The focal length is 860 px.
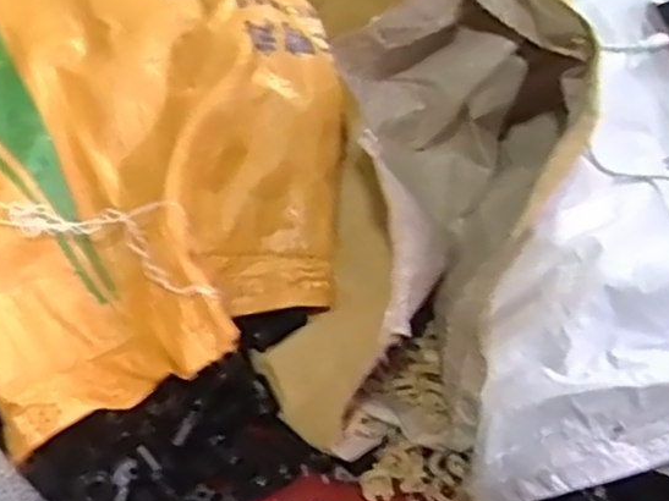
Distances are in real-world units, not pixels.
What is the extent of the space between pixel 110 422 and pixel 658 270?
0.41 m

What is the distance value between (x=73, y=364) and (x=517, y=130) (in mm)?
390

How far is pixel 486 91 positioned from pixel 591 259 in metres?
0.14

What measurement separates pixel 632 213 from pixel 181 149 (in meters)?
0.34

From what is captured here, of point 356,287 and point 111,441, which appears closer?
point 111,441

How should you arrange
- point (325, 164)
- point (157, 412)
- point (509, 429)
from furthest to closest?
point (325, 164)
point (157, 412)
point (509, 429)

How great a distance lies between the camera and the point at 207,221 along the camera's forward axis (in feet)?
2.20

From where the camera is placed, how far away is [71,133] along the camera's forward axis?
0.67 metres

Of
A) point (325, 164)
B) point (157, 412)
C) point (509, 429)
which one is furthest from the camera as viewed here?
point (325, 164)

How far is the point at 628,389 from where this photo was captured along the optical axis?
56.7 centimetres

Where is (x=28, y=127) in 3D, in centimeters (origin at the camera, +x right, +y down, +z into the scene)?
(-23.7, -9.5, 65.3)

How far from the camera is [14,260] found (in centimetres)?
61.6

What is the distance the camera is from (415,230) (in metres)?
0.59

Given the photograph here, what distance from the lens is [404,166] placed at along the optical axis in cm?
66.2

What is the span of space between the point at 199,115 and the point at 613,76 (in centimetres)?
32.9

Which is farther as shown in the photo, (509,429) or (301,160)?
(301,160)

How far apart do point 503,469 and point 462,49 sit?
0.29m

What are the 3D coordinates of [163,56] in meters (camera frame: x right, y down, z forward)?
(-0.139, -0.156, 0.689)

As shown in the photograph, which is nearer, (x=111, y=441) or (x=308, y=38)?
(x=111, y=441)

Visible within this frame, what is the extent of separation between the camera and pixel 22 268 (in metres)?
0.62

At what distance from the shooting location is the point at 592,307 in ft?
1.96

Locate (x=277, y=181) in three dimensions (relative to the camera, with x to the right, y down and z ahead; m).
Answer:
(-0.046, -0.054, 0.676)

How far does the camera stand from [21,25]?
0.69 m
